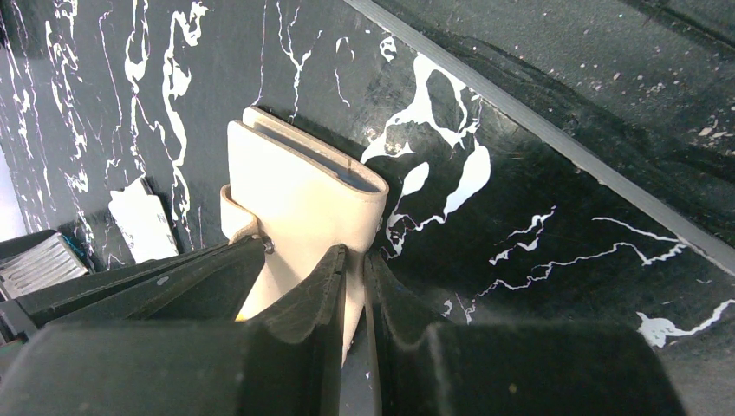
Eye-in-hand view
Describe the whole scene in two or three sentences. A gripper reaches over a dark, marble-patterned surface with white veins towards a cream, cup-like object with a loop on its side. A small white item and a pale ridged item are partly visible on the left.
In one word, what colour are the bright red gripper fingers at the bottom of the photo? Black
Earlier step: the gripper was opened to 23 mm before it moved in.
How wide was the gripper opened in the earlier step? 23 mm
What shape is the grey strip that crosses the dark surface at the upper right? It is a long, straight, narrow band.
Which side of the fingers is the point at pixel (299, 185) on, and how far over? Left by 2.1 cm
